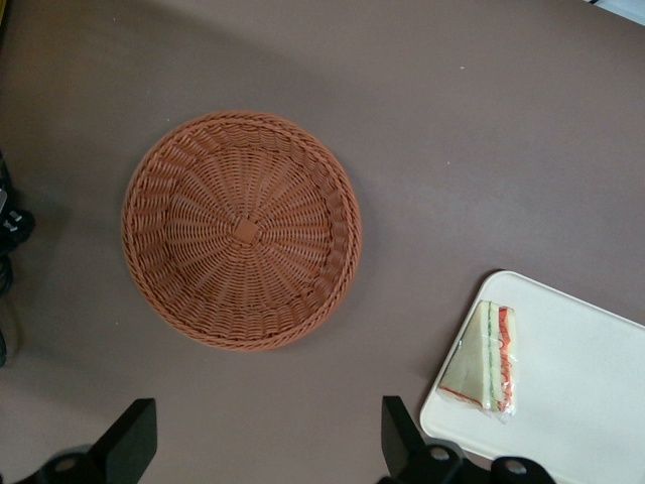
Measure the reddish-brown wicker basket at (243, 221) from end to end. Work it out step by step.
True size ≈ 28.9 cm
Endpoints: (241, 112), (241, 349)
Apparent size = 349 − 112 = 237 px
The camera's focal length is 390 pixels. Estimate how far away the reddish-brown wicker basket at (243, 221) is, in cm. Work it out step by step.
Distance from the camera = focal length × true size / apparent size = 390 × 28.9 / 237 = 47.6 cm
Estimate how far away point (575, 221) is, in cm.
52.2
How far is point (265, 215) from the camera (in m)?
0.511
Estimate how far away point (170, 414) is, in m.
0.568
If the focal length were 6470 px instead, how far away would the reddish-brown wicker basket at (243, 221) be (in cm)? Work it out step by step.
Distance from the camera = focal length × true size / apparent size = 6470 × 28.9 / 237 = 789.0 cm
